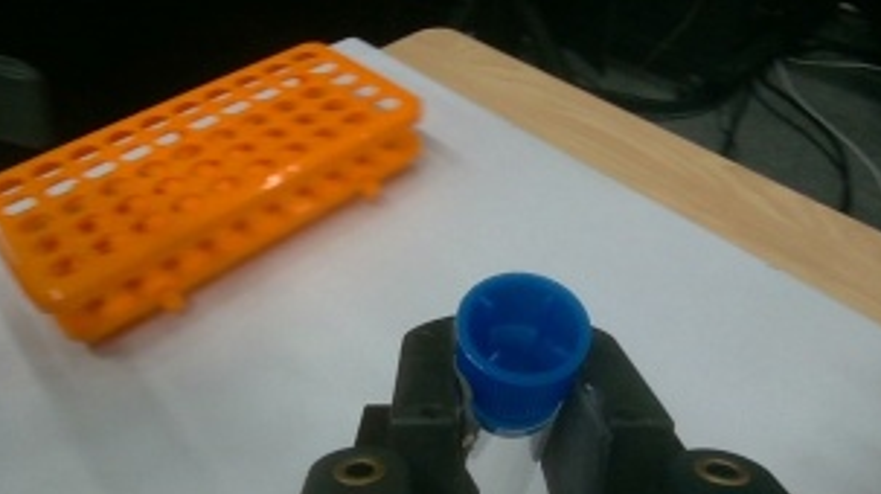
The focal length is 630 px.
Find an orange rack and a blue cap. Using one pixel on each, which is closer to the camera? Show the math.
Orange rack: pixel (204, 178), depth ≈ 34.8 cm
Blue cap: pixel (524, 347), depth ≈ 8.0 cm
Comparison: 8.0 < 34.8
Closer: blue cap
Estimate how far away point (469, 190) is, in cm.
40.6
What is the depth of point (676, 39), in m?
1.37
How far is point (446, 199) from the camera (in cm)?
40.2
